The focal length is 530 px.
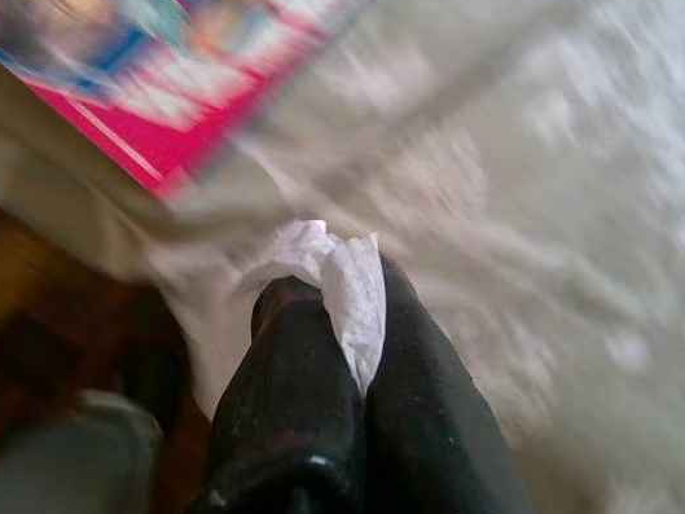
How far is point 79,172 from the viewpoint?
0.241 meters

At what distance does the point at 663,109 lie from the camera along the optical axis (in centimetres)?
30.6

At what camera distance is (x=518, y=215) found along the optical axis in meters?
0.288

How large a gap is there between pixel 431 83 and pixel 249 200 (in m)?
0.115

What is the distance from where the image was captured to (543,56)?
0.946 feet

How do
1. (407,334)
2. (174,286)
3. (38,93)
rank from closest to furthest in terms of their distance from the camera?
(407,334)
(38,93)
(174,286)

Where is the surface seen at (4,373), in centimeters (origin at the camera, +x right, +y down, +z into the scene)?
(-52.8, 18.2, 78.1)

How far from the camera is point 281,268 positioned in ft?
0.270

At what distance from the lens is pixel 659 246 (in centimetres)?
30.8

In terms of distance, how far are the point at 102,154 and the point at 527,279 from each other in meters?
0.229

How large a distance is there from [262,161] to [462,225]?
0.112 m

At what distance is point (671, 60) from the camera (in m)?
0.307

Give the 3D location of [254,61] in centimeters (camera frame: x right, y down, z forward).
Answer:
(-4.2, -9.3, 24.2)

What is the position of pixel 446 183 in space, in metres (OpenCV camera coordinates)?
(0.054, -0.039, 0.278)

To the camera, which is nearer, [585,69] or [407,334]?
[407,334]

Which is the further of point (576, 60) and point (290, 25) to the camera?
point (576, 60)

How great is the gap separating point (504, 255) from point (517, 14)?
0.131 m

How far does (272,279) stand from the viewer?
0.278 ft

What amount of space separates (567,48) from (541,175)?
0.238 feet

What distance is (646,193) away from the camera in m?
0.305

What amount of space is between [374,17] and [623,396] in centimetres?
25.2

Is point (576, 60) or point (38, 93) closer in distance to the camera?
point (38, 93)

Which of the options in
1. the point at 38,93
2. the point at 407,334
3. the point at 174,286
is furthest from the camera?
the point at 174,286
